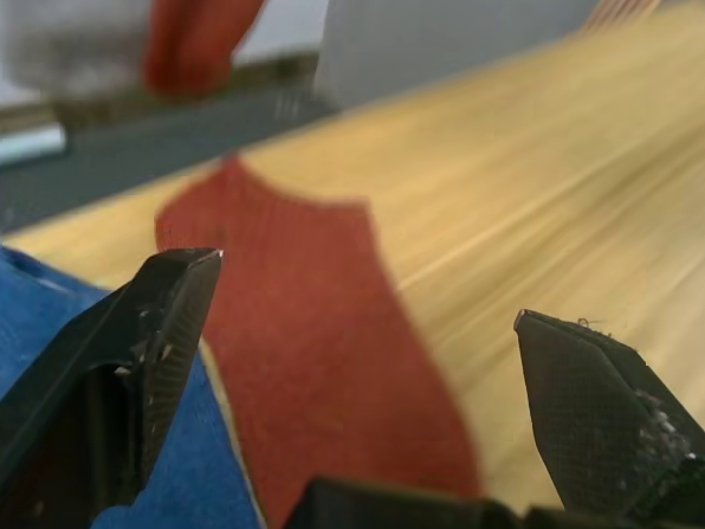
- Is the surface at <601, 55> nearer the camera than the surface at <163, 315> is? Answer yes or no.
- No.
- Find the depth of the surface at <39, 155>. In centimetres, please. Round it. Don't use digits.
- Eighty-nine centimetres.
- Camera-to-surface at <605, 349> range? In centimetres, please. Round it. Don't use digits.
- Eight centimetres.
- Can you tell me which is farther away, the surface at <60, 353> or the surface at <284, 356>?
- The surface at <284, 356>.
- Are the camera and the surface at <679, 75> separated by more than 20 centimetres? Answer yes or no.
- Yes.
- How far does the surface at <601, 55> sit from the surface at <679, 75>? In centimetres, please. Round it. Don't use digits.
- Six centimetres.
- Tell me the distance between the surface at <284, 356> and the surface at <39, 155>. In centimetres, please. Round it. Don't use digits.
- Ninety-five centimetres.
